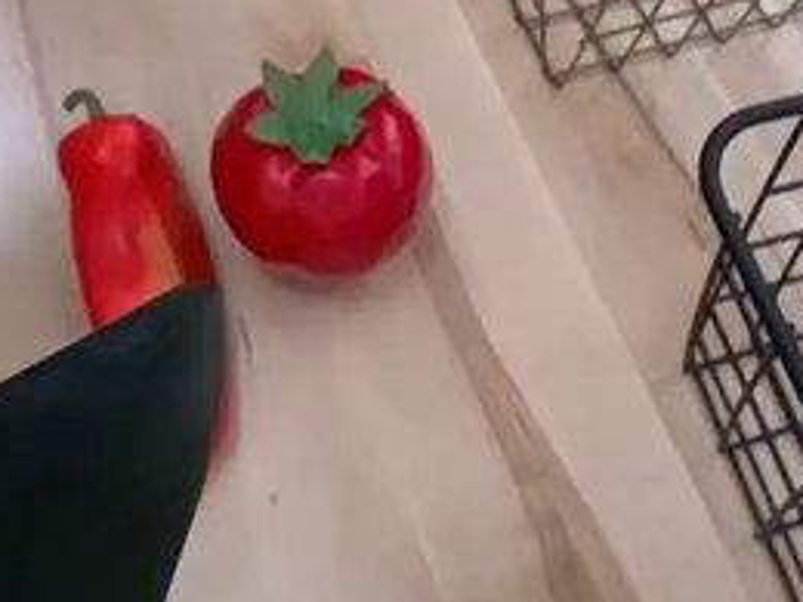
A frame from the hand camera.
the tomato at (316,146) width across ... 6.6 cm.
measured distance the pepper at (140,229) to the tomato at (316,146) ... 6.4 cm.
